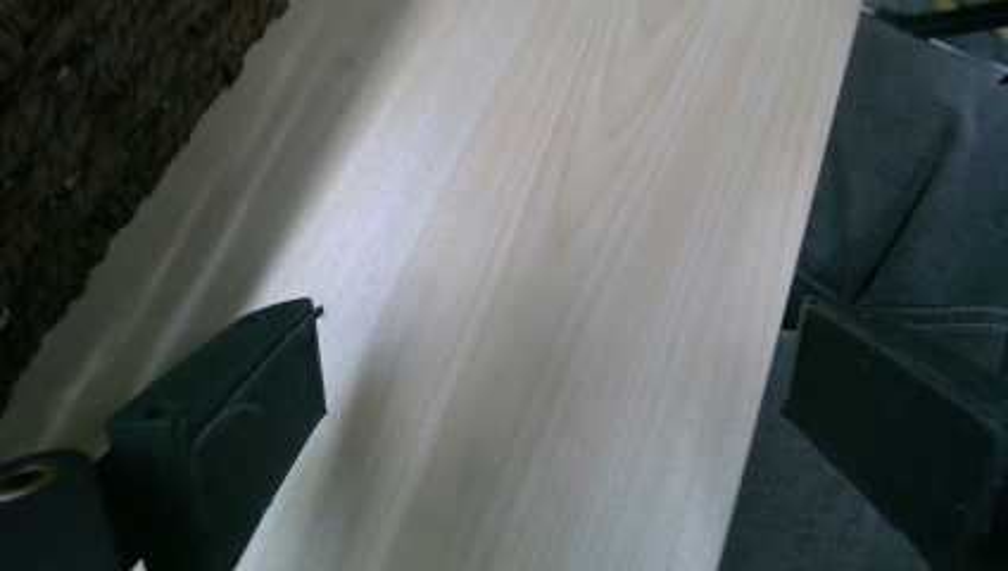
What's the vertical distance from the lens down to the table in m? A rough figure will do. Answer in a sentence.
The lens's height over the table is 0.14 m.
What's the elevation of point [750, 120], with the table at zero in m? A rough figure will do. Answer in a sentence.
Relative to the table, the height of point [750, 120] is 0.00 m.
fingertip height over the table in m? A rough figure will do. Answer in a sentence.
To bring its tips level with the table, the hand must descend 0.03 m.
